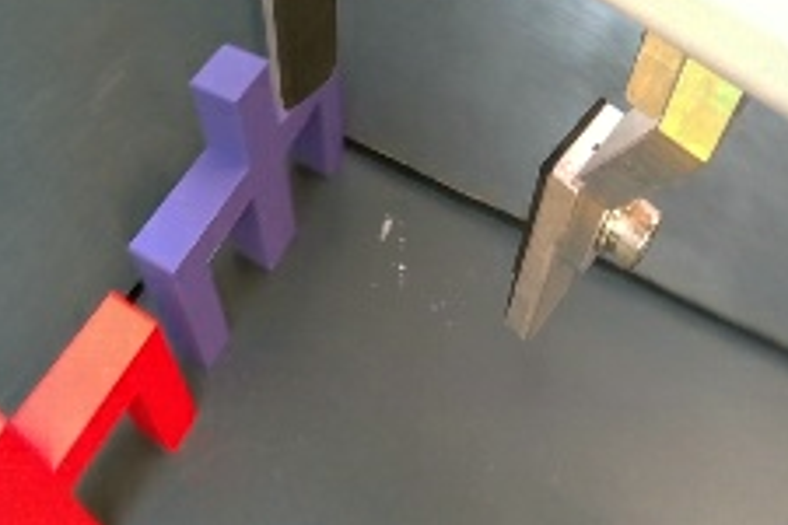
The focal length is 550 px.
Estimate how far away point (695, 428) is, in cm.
29.5
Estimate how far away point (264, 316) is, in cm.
33.7
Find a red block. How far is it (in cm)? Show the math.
Location: (120, 358)
Endpoints: (61, 360), (173, 450)
Apparent size = √((173 − 61)² + (450 − 360)²) = 144 px
Physical size ≈ 7.0 cm
Depth = focal length × physical size ÷ apparent size = 550 × 7.0 ÷ 144 = 26.7 cm
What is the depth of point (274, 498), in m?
0.283
